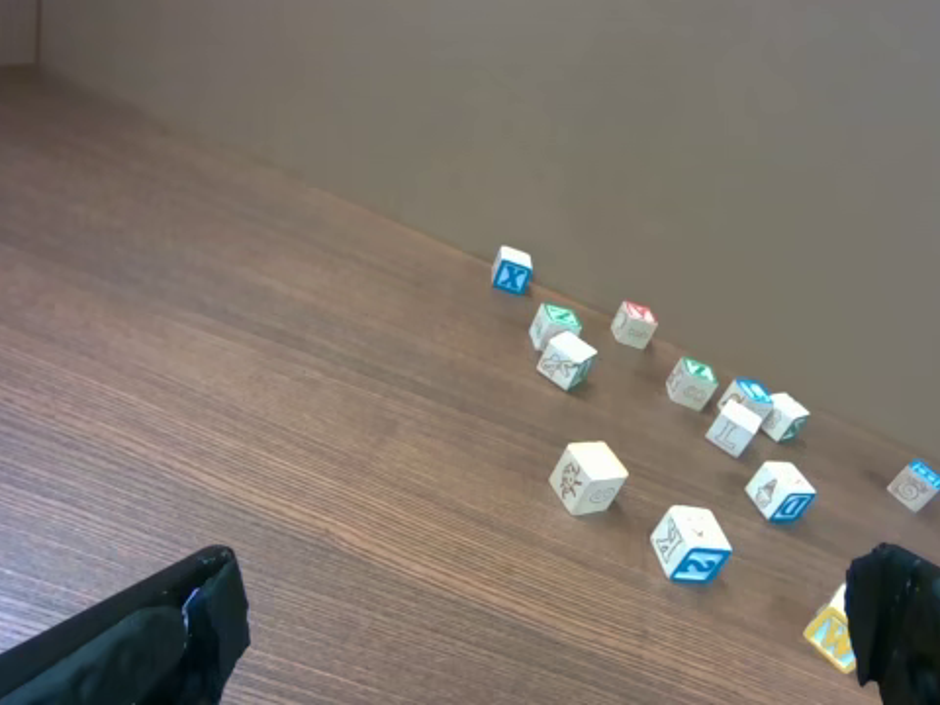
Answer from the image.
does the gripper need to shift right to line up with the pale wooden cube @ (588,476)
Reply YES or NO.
YES.

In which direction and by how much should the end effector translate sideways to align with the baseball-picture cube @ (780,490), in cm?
right: 15.5

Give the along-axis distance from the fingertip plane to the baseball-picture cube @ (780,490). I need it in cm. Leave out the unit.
28.3

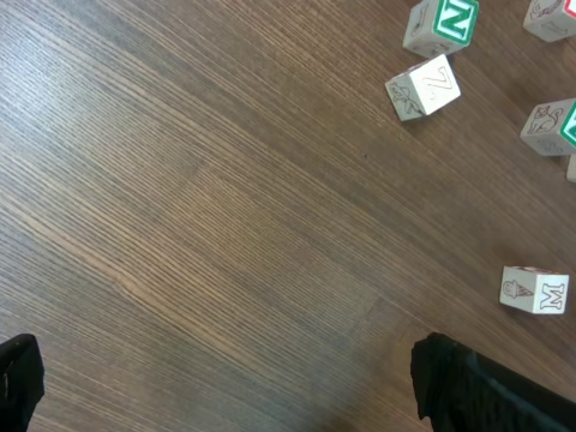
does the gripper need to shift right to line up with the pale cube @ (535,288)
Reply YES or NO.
YES.

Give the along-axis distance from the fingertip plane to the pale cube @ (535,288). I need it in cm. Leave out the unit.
16.1

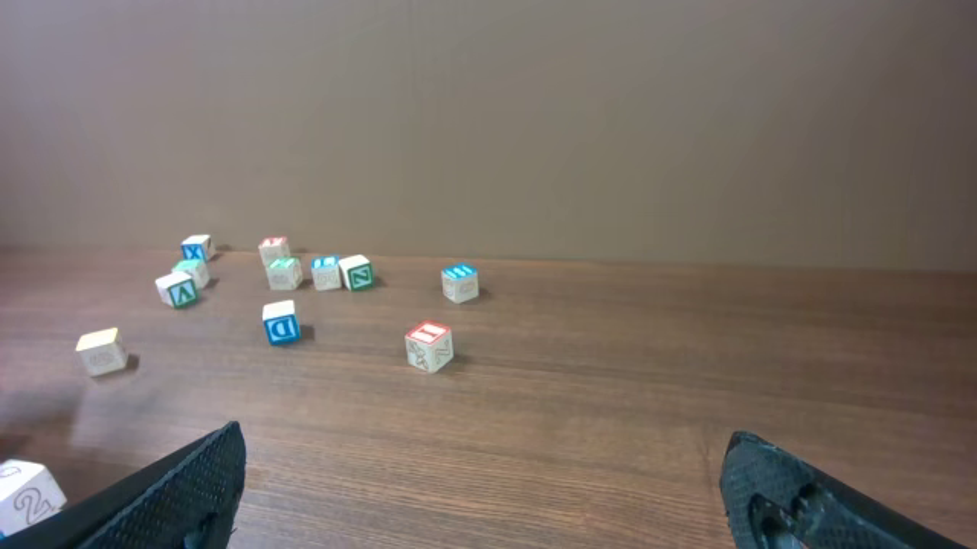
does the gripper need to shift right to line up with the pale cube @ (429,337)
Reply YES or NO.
NO.

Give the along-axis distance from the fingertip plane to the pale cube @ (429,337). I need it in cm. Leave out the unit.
28.6

